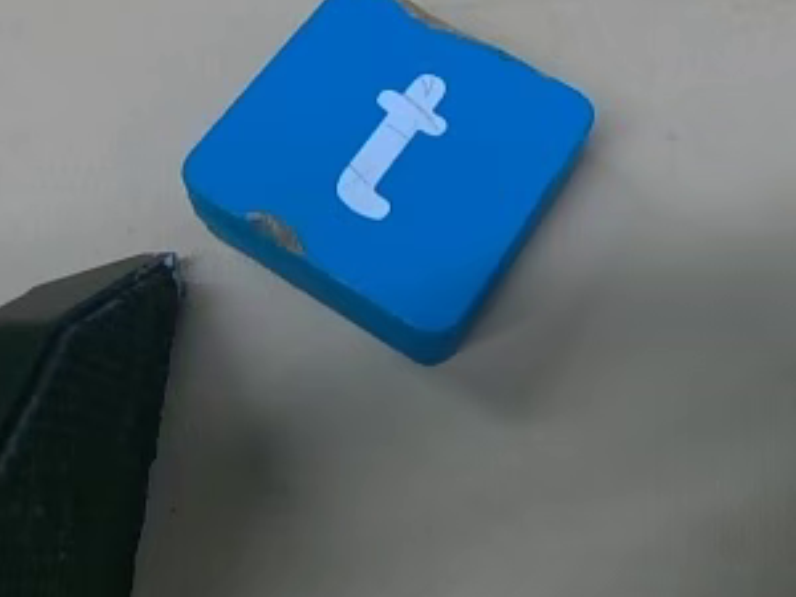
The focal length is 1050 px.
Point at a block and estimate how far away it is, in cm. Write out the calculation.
Location: (391, 165)
Edges: (257, 76), (523, 242)
Apparent size = sqrt((523 - 257)^2 + (242 - 76)^2) = 314 px
True size ≈ 3.1 cm
Distance = focal length * true size / apparent size = 1050 * 3.1 / 314 = 10.4 cm
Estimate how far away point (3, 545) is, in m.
0.063
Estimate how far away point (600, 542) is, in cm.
9.6
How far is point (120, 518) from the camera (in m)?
0.080
